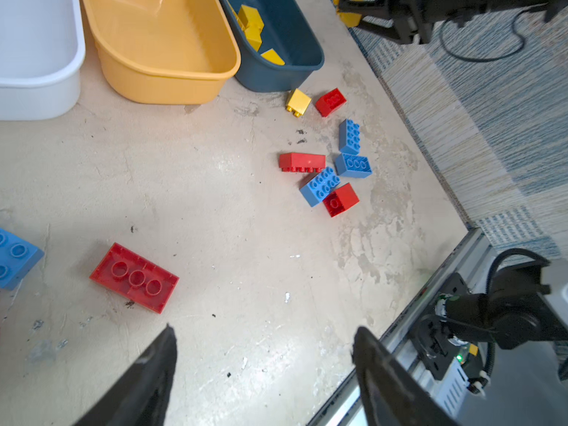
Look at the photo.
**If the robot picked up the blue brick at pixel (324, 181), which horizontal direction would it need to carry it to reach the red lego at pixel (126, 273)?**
Left.

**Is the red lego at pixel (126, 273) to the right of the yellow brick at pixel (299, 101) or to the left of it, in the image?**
Left.

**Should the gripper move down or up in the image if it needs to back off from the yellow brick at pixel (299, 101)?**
Down.

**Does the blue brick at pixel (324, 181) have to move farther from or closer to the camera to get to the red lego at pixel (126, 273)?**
Closer.

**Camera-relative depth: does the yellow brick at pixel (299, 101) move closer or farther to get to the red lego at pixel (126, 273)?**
Closer.

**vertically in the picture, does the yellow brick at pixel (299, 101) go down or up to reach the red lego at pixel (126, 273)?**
Down.

